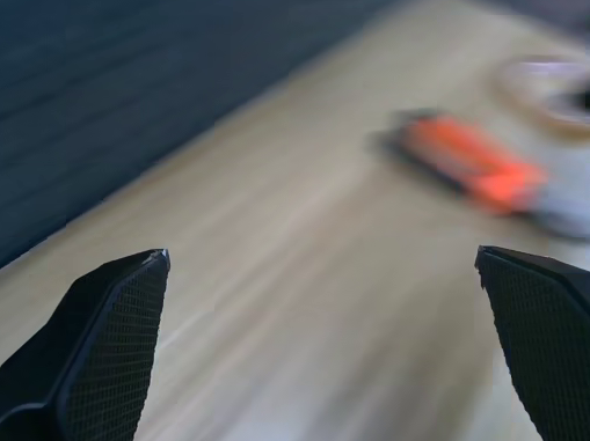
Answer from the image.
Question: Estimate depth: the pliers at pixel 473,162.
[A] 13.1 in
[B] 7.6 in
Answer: [A]

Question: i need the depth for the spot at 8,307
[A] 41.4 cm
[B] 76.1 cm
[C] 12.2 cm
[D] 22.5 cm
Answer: [D]

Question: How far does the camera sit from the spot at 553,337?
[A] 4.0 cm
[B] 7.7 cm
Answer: [B]

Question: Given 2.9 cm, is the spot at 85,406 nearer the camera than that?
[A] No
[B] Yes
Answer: [A]

